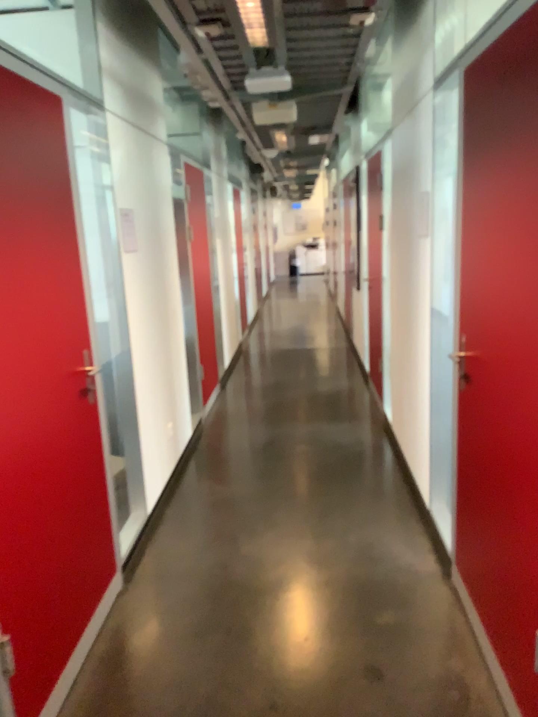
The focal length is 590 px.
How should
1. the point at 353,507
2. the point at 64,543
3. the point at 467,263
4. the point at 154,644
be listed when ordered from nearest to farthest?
1. the point at 467,263
2. the point at 64,543
3. the point at 154,644
4. the point at 353,507

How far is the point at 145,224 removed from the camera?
343 cm

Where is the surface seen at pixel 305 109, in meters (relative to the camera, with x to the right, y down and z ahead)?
(0.25, -1.58, 3.88)

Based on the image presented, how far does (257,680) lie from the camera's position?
6.90 ft

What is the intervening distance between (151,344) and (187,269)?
135 centimetres

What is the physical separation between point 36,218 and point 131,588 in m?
1.67

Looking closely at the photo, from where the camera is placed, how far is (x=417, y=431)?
330 centimetres

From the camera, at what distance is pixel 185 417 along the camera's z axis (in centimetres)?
449

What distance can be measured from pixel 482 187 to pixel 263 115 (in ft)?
7.40

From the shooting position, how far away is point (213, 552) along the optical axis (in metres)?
2.94

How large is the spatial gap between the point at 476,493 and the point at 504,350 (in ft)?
1.70

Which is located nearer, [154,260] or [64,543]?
[64,543]

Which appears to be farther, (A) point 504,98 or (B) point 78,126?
(B) point 78,126

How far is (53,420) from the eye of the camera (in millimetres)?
2080

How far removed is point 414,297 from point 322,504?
1.29m

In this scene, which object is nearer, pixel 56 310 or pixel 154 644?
pixel 56 310

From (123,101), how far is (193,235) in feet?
6.02

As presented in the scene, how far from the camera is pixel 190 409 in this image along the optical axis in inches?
186

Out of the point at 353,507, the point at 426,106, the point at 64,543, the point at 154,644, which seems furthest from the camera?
the point at 353,507

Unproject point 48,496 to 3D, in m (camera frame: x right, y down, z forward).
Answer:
(-0.75, 0.49, 2.01)

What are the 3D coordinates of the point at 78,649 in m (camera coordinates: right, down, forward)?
(-0.71, 1.13, 2.22)

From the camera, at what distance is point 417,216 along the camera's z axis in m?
3.20

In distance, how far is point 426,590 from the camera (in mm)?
2557
